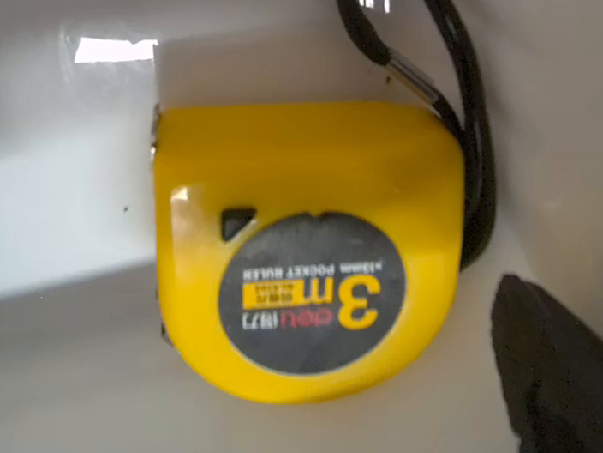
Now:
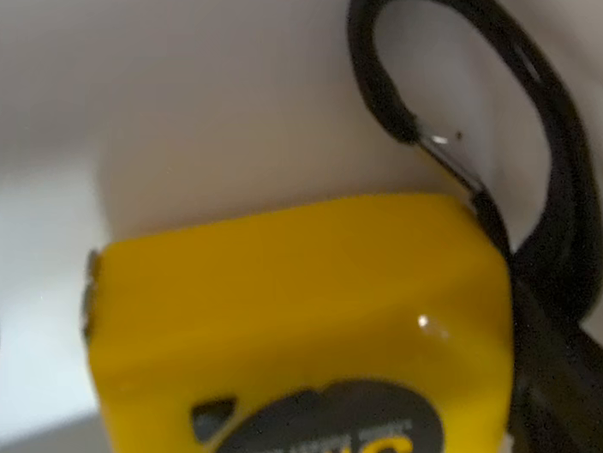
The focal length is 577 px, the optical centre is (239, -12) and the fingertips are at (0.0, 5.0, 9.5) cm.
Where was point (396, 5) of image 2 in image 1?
out of view
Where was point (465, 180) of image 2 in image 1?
[426, 91]
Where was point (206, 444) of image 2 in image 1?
[229, 244]
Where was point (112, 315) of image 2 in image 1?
[171, 139]
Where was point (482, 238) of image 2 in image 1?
[441, 127]
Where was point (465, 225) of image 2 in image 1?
[427, 120]
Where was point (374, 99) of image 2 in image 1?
[353, 29]
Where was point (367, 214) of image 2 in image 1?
[351, 111]
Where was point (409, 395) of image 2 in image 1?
[382, 239]
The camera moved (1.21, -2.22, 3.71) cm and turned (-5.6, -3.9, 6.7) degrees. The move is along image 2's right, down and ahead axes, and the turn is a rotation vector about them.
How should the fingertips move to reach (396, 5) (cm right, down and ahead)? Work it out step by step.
In image 1: out of view, so can't triangulate
Depth by eye ~ 8.2 cm
Right of the camera = (x - centre x) * depth / focal length = (396 - 239) * 8.2 / 577 = 2.2 cm
Down from the camera = (y - centre y) * depth / focal length = (5 - (-12)) * 8.2 / 577 = 0.2 cm
From the fingertips = (right, down, depth) - fingertips = (2.2, 0.2, 8.2) - (0.0, 5.0, 9.5) = (2.2, -4.8, -1.3) cm
If I closed now, would that point be between the fingertips? no
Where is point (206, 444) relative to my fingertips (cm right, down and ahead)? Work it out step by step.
In image 1: (229, 244)
Lens distortion: small
With the camera's turn undone = (229, 244) rotated by (5.6, 3.9, -6.7) degrees = (294, 177)
Disparity in y = 177 - 444 = -267 px
Pixels from centre = 177 - (-12) = 189 px
Depth = (focal length * move down - pixels from centre * move ahead) / disparity = (577 * (-2.22) - 189 * 3.71) / (-267) = (-1280.94 - 701.19) / (-267) = -1982.13 / (-267) = 7.4 cm
Right of the camera ~ -0.4 cm
Down from the camera ~ 5.5 cm
From the fingertips = (right, down, depth) - fingertips = (-0.4, 5.5, 7.4) - (0.0, 5.0, 9.5) = (-0.4, 0.5, -2.1) cm
If I closed now, would that point be between the fingertips? yes
